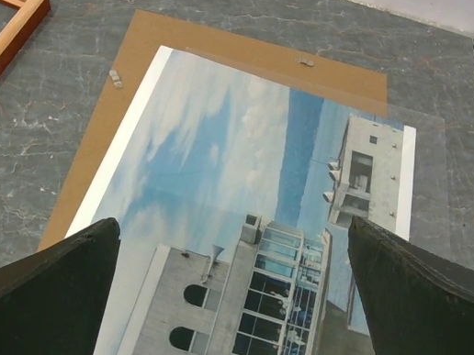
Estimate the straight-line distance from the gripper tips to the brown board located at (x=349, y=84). About 0.358 m from the brown board located at (x=349, y=84).
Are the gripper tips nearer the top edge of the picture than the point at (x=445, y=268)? Yes.
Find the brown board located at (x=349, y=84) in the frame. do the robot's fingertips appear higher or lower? In the frame, the robot's fingertips appear lower than the brown board located at (x=349, y=84).
